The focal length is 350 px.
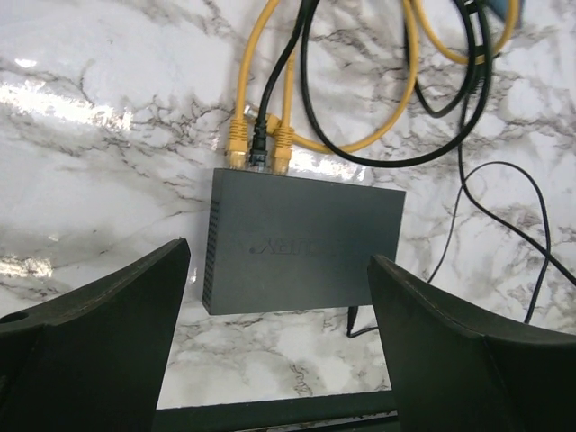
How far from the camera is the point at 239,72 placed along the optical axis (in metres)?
0.238

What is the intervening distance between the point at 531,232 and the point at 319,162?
317 mm

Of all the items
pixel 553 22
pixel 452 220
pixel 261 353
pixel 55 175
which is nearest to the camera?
pixel 55 175

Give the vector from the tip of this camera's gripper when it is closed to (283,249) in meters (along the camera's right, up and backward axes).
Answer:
(0.001, -0.002, -0.105)

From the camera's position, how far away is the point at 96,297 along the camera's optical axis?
94mm

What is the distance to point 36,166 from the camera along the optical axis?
0.666ft

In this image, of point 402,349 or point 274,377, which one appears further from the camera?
point 274,377

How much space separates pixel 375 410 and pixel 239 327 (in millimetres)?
190

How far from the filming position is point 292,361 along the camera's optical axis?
30.1 cm

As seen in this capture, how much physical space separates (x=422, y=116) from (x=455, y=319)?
0.949ft

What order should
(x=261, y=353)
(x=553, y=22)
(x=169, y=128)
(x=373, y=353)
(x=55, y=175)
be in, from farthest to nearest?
(x=553, y=22) > (x=373, y=353) > (x=261, y=353) > (x=169, y=128) > (x=55, y=175)

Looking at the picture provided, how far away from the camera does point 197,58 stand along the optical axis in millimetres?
234

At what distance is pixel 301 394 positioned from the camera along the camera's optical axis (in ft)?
1.017

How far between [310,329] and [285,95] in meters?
0.192

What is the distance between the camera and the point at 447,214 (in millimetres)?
361

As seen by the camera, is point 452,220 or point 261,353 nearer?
point 261,353

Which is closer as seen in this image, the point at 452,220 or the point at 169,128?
the point at 169,128

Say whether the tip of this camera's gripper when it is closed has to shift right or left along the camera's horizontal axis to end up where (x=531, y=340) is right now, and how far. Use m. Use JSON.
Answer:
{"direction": "right", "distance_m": 0.047}

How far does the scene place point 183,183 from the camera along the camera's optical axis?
0.241m

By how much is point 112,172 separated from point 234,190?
0.077m

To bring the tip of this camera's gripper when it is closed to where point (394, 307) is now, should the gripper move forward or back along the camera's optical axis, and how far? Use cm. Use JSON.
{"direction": "back", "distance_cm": 3.5}

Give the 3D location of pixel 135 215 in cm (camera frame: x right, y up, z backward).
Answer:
(-10.2, 0.3, -23.0)

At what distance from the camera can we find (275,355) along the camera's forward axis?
0.960ft

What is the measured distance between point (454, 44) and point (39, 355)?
1.279 ft

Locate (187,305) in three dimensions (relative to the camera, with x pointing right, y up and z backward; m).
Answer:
(-0.074, -0.061, -0.254)

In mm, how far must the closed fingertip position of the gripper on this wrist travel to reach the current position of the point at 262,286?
106

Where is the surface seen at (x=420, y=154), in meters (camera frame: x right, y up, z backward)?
(0.124, 0.063, -0.333)
